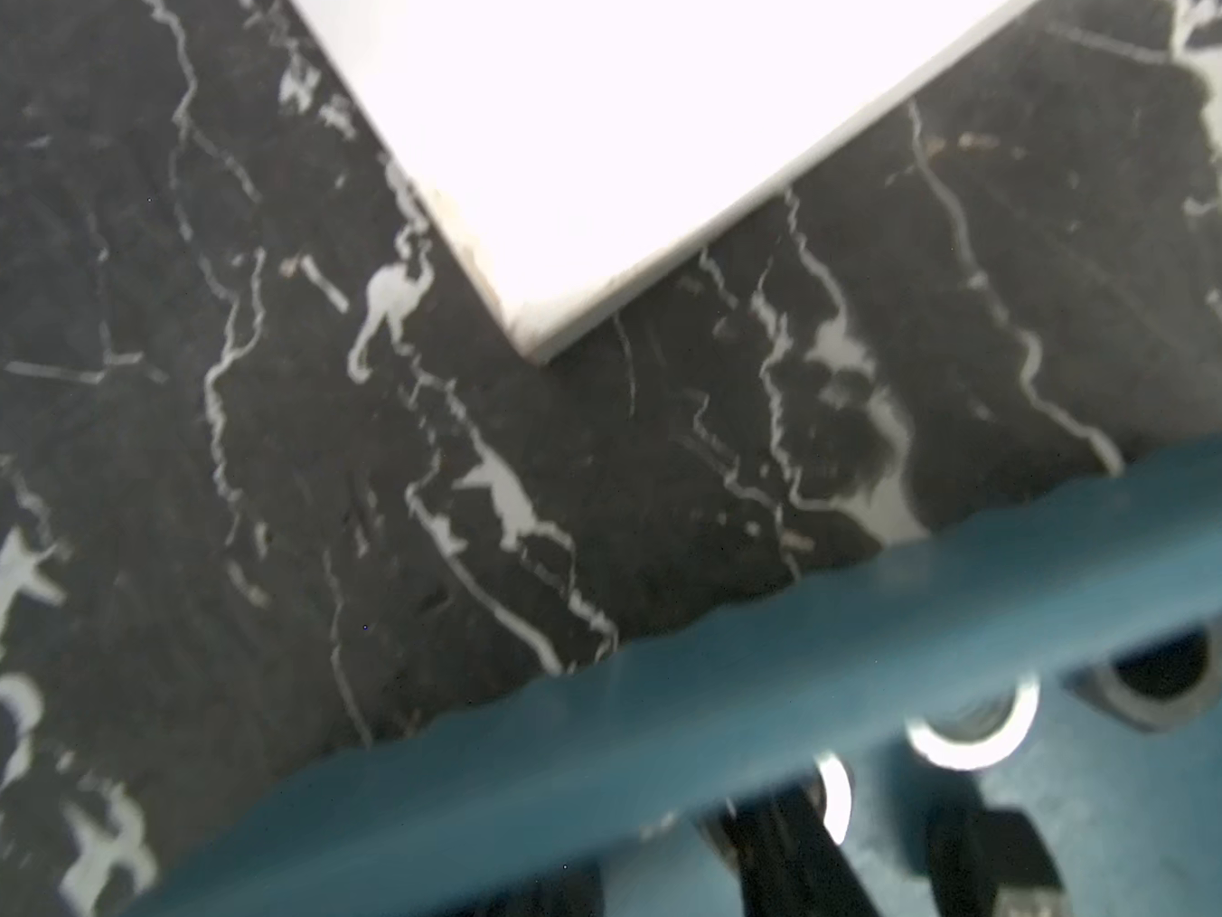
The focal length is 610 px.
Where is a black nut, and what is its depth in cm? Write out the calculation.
Pixel: (1002, 896)
Edge pixels: (934, 894), (1067, 894)
Apparent size = 1067 - 934 = 133 px
Real size ≈ 1.9 cm
Depth = focal length · real size / apparent size = 610 · 1.9 / 133 = 8.7 cm
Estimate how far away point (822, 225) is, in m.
0.112
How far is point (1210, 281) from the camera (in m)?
0.113
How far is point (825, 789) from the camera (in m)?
0.102
